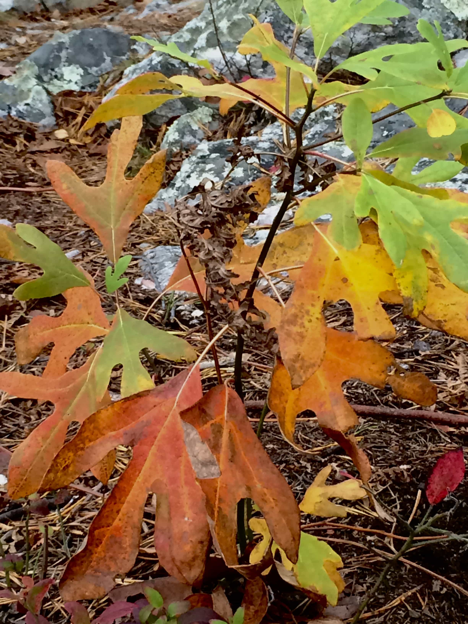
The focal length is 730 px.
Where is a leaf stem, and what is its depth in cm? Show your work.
Position in the image: (206, 312)
Edges: (177, 230), (222, 382)
Span in the image = sqrt((222 - 177)^2 + (382 - 230)^2) = 159 px
Real span ≈ 10.0 cm
Depth = focal length * real span / span in the image = 730 * 10.0 / 159 = 45.9 cm
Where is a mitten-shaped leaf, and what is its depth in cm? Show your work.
Position in the image: (135, 488)
Edges: (103, 595), (157, 387)
Span in the image = sqrt((157 - 103)^2 + (595 - 387)^2) = 215 px
Real span ≈ 12.9 cm
Depth = focal length * real span / span in the image = 730 * 12.9 / 215 = 43.8 cm
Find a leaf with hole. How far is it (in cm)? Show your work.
Position in the image: (306, 564)
Edges: (249, 523), (344, 586)
Span in the image = sqrt((344 - 249)^2 + (586 - 523)^2) = 114 px
Real span ≈ 8.2 cm
Depth = focal length * real span / span in the image = 730 * 8.2 / 114 = 52.5 cm
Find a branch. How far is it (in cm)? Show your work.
Position in the image: (269, 243)
Edges: (239, 396), (311, 91)
Span in the image = sqrt((311 - 239)^2 + (396 - 91)^2) = 313 px
Real span ≈ 19.0 cm
Depth = focal length * real span / span in the image = 730 * 19.0 / 313 = 44.3 cm
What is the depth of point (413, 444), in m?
0.716
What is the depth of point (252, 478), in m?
0.436
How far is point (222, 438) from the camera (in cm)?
43.9
